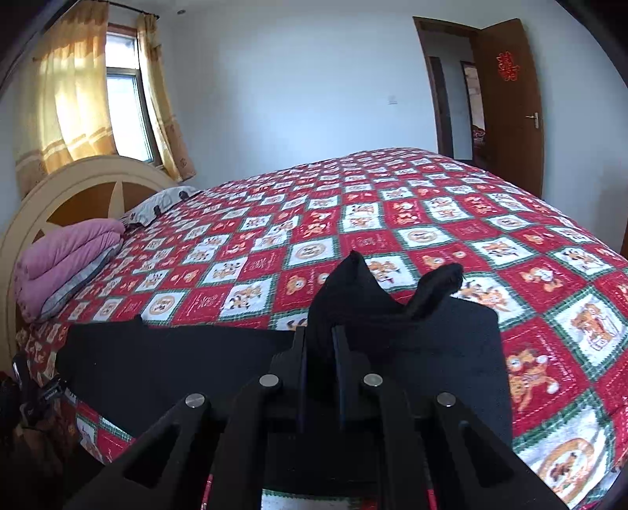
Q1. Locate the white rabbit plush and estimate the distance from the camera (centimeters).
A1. There isn't a white rabbit plush in this view.

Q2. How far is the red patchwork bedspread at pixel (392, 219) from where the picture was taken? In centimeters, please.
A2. It's about 45.2cm away.

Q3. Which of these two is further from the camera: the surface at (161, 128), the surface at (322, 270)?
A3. Looks like the surface at (161, 128).

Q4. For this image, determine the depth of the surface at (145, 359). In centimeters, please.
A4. Approximately 22.2cm.

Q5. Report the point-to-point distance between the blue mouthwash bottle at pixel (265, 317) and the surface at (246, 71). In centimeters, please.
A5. I don't see a blue mouthwash bottle.

